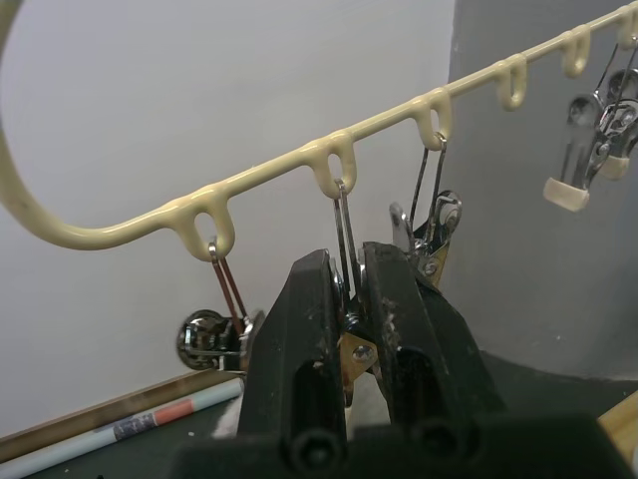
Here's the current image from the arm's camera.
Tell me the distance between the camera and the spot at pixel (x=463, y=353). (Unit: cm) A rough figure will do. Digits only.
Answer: 7
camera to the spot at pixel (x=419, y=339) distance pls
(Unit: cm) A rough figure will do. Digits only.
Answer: 7
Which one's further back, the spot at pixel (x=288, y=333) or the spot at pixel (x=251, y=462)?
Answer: spot at pixel (x=288, y=333)
